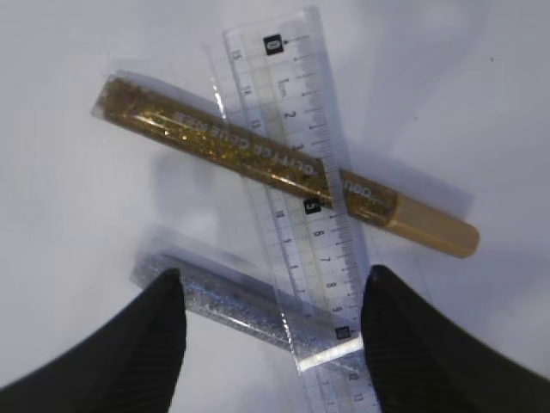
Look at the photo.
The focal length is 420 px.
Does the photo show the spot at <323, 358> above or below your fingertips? below
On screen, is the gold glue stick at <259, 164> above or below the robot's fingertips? above
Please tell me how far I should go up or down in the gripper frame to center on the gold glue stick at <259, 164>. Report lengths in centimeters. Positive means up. 2.5
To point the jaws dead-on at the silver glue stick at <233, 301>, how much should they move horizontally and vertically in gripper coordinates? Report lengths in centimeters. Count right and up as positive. (-1.4, -2.8)
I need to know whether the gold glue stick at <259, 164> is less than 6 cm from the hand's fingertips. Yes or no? yes
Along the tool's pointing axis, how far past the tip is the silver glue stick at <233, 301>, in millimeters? 25
